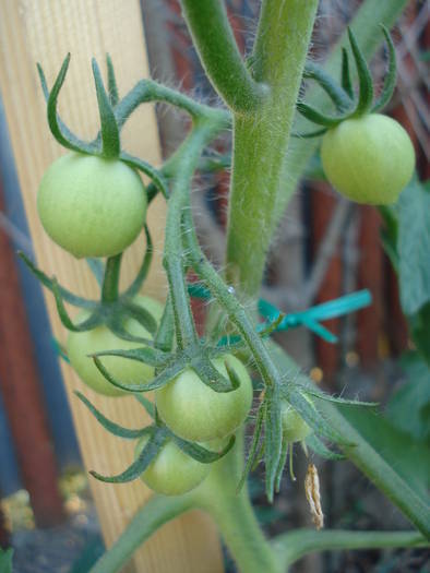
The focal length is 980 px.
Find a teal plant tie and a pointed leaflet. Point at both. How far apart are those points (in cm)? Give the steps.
Teal plant tie: at (299, 318), depth ≈ 30.5 cm
Pointed leaflet: at (272, 438), depth ≈ 21.5 cm
Gap in the image plane ≈ 2.7 cm
Depth gap = 30.5 - 21.5 = 9.0 cm
Straight-line distance = √(gap in the image plane² + depth gap²) = √(2.7² + 9.0²) = 9.4 cm
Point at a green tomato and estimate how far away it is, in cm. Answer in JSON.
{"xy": [92, 204], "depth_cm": 23.2}
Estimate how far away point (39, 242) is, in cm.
30.2
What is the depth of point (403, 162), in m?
0.256
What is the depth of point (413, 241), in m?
0.322
